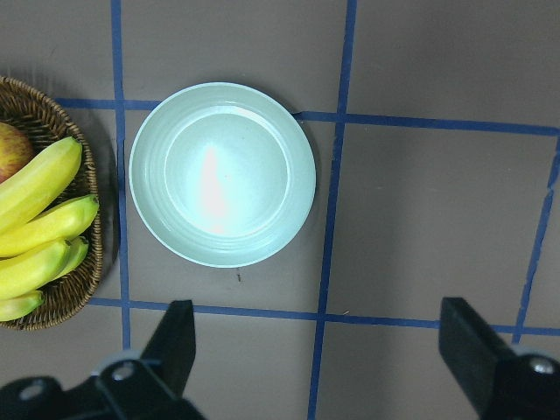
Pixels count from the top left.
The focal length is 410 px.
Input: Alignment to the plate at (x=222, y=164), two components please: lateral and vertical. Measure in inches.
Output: left 3.5 inches, up 1.0 inches
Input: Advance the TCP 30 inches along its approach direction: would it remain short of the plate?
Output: nope
